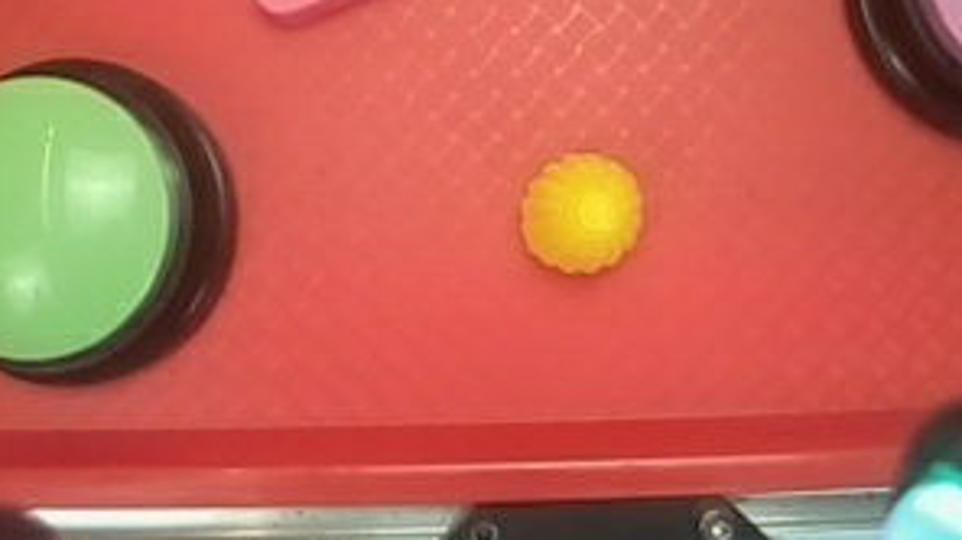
1. Working right-to-left across the frame, which of the green-topped button at pixel x=40, y=219 and the yellow corn toy gets handled last, the green-topped button at pixel x=40, y=219 or the yellow corn toy?
the green-topped button
2. To tow the tray at pixel x=820, y=336 further from the centre of the photo, which side of it should the rope be tied to, left or right?
right
3. To shift a zoomed-in viewing window from the green-topped button at pixel x=40, y=219 over to the yellow corn toy, would the window move right or left?
right
